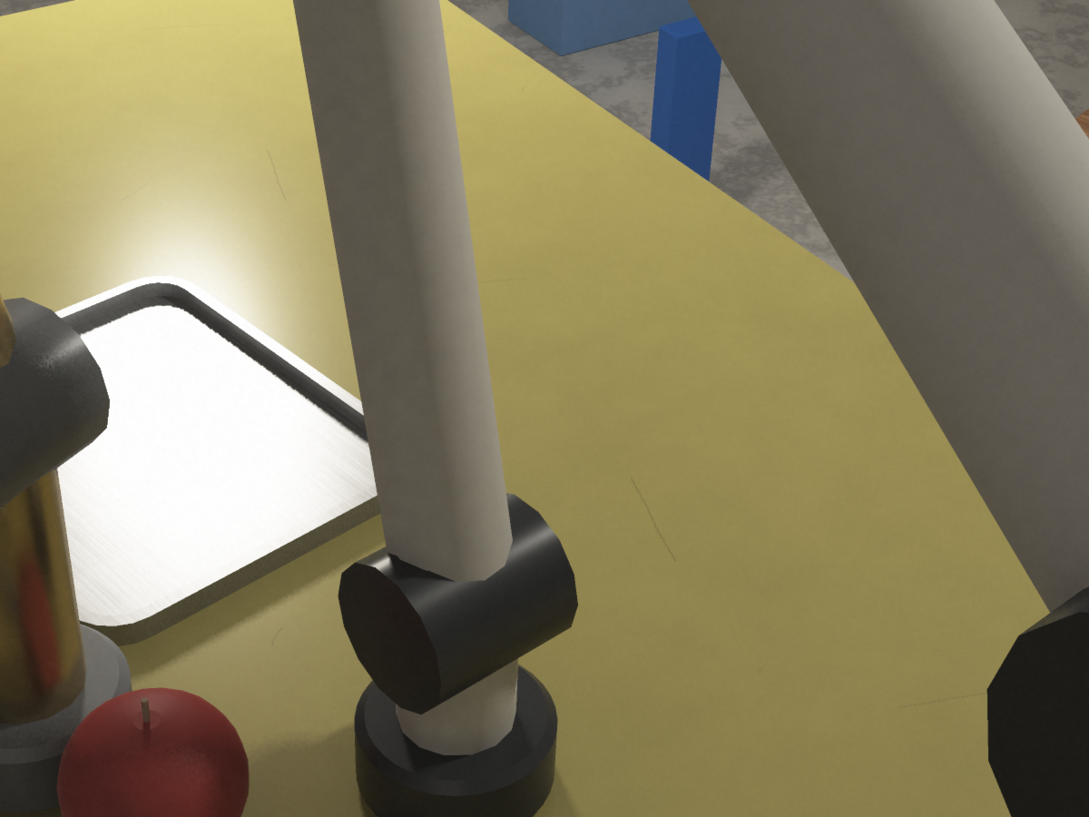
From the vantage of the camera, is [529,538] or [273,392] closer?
[529,538]

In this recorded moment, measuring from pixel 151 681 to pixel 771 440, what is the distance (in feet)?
1.097

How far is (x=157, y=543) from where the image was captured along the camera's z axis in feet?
2.830

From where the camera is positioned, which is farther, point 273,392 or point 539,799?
point 273,392

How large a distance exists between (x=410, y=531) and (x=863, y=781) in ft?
0.751

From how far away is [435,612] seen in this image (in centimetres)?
66.5

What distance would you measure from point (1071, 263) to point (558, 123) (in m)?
0.933

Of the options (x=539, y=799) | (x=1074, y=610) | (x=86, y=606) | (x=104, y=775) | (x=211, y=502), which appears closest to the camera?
(x=1074, y=610)

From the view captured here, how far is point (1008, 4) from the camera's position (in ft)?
11.402

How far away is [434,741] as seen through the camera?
2.357 ft

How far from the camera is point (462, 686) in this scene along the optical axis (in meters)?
0.682

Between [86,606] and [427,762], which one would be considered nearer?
[427,762]

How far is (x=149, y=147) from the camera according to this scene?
1.168m

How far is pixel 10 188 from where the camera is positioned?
1.122m

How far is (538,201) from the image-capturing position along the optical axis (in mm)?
1133

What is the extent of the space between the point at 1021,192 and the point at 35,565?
18.64 inches

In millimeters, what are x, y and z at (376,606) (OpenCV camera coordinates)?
(-61, 72, 684)

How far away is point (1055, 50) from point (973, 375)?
319.7 cm

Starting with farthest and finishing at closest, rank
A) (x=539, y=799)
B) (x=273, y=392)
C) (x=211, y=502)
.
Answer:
(x=273, y=392)
(x=211, y=502)
(x=539, y=799)

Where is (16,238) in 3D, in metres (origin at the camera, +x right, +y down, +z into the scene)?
(-0.301, -0.097, 1.077)

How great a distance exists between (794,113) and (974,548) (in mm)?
591

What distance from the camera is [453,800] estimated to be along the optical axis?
28.00 inches

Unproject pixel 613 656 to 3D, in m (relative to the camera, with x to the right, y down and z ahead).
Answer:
(0.030, 0.108, 0.818)
